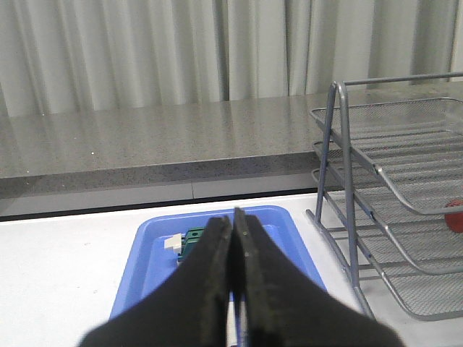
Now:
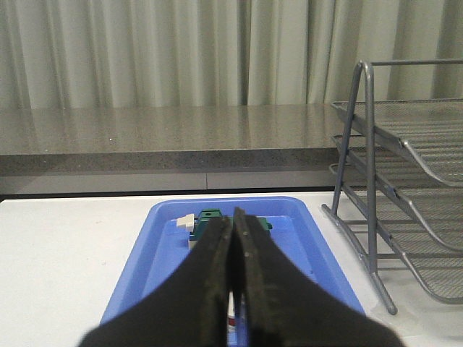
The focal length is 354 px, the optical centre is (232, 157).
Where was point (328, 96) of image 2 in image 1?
[309, 87]
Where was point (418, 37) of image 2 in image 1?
[396, 24]
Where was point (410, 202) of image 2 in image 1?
[386, 226]
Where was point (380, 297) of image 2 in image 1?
[363, 311]
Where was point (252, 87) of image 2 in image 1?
[234, 83]
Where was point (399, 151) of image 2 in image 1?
[374, 174]
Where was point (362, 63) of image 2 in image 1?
[336, 84]
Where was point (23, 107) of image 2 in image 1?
[0, 115]
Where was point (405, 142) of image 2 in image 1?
[379, 169]
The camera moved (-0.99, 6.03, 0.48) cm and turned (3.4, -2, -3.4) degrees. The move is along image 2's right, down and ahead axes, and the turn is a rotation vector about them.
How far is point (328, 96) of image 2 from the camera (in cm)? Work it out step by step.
Same point in image 1: (309, 87)
Lens distortion: small
Without the rotation = (309, 87) rotated by (-3.4, 2, 3.4) degrees = (325, 113)
Parallax in y = 113 − 96 = 17 px
Pixels from centre = 113 − 157 = -44 px
Depth = (focal length × move down − pixels from centre × move ahead) / parallax = (354 × 6.03 − (-44) × 0.48) / 17 = (2134.62 − (-21.12)) / 17 = 2155.74 / 17 = 126.8 cm
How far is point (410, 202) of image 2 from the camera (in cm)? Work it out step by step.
Same point in image 1: (386, 226)
Lens distortion: small
Without the rotation = (386, 226) rotated by (-3.4, 2, 3.4) degrees = (398, 259)
Parallax in y = 259 − 202 = 57 px
Pixels from centre = 259 − 157 = 102 px
Depth = (focal length × move down − pixels from centre × move ahead) / parallax = (354 × 6.03 − 102 × 0.48) / 57 = (2134.62 − 48.96) / 57 = 2085.66 / 57 = 36.6 cm
